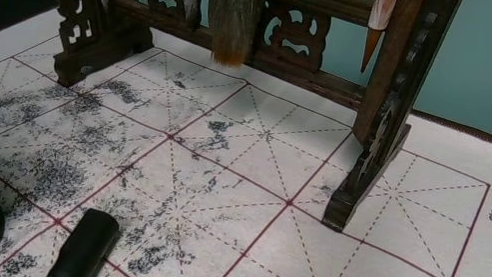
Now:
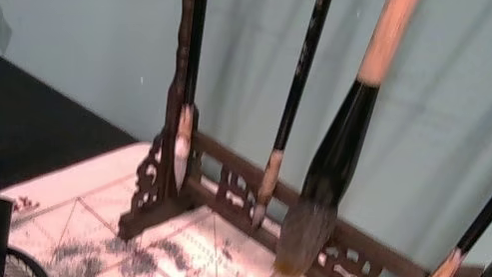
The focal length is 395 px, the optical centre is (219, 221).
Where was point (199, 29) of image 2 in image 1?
out of view
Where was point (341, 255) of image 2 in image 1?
[285, 22]
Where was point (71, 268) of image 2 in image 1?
[7, 115]
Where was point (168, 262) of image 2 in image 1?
[114, 98]
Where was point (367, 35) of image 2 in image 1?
out of view
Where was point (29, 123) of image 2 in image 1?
out of view
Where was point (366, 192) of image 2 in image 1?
out of view
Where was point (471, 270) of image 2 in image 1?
out of view
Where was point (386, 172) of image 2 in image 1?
out of view
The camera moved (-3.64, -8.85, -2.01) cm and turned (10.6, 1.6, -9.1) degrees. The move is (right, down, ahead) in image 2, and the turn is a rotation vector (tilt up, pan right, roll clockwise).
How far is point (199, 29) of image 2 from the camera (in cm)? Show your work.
Match in image 1: out of view, so can't triangulate
Estimated depth ≈ 25.7 cm
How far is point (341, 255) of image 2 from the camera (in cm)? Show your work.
Match in image 1: (285, 22)
Lens distortion: small
Corrected for the turn = (285, 22) rotated by (-10.6, -1.6, 9.1) degrees = (292, 118)
Shift in y = 118 − 255 = -137 px
Pixels from centre = 118 − 221 = -103 px
Depth = (focal length × move down − pixels from centre × move ahead) / shift = (395 × (-8.85) − (-103) × (-2.01)) / (-137) = (-3495.75 − 207.03) / (-137) = -3702.78 / (-137) = 27.0 cm
